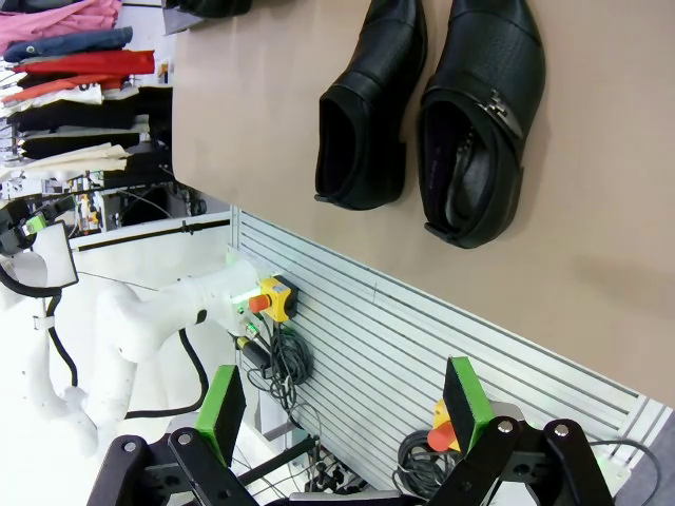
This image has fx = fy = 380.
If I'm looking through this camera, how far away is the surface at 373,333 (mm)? The camera is 714 mm from the surface at 373,333.
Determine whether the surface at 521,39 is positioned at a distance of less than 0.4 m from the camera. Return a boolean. True
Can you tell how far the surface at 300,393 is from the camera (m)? The camera is 0.960 m from the surface at 300,393.
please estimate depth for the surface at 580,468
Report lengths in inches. 2.9 in or so.
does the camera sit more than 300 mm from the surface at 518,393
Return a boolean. True
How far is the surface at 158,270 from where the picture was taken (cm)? Close to 113.5 cm.
